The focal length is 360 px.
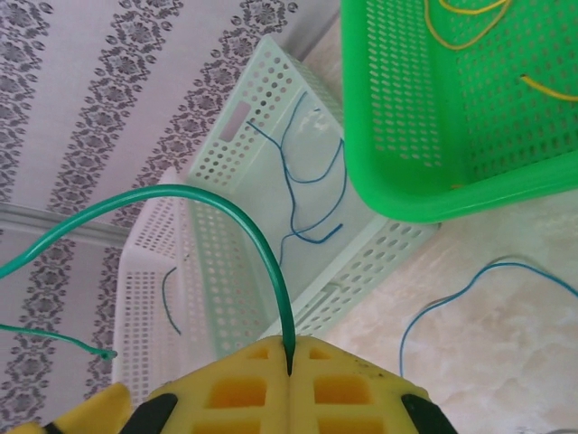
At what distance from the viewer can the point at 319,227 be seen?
40.4 cm

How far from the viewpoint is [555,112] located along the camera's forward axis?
23.7cm

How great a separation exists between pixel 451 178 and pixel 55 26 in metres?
0.533

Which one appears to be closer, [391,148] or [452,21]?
[391,148]

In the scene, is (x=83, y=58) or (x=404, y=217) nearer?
(x=404, y=217)

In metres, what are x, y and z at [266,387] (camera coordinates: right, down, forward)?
(-0.004, 0.032, 0.067)

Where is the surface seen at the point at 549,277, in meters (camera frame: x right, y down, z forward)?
(0.164, 0.035, 0.222)

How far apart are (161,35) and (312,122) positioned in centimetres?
25.8

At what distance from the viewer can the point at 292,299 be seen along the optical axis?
16.28 inches

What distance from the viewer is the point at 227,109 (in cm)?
49.7

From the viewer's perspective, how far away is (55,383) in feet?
2.183

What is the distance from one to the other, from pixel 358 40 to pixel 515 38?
120 millimetres

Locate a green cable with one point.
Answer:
[284,330]

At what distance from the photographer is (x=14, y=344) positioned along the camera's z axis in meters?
0.657

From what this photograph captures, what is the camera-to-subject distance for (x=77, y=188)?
73.7cm

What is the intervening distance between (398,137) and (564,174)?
5.14 inches

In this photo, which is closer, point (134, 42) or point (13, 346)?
point (134, 42)

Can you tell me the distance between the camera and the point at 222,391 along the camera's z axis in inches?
2.76
